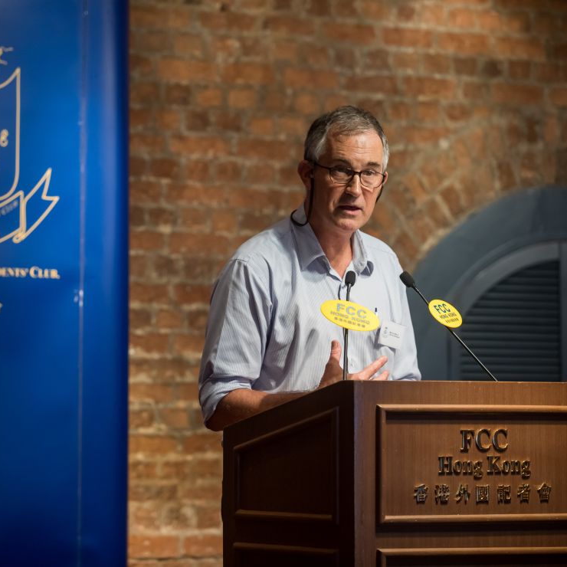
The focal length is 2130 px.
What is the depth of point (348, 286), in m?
4.562
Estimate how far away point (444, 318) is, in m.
4.738
